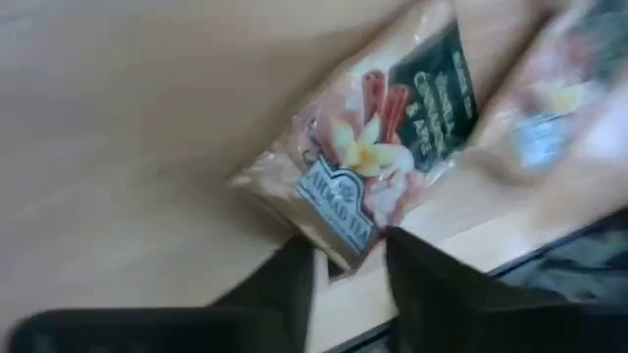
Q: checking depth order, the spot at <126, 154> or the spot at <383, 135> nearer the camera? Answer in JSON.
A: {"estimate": "spot at <126, 154>"}
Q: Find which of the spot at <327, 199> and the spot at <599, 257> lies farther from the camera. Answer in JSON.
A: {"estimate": "spot at <599, 257>"}
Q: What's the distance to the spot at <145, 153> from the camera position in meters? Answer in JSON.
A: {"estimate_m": 0.065}
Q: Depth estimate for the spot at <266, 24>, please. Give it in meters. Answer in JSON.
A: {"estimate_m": 0.061}
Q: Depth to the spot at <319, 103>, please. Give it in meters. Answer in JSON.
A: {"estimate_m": 0.074}
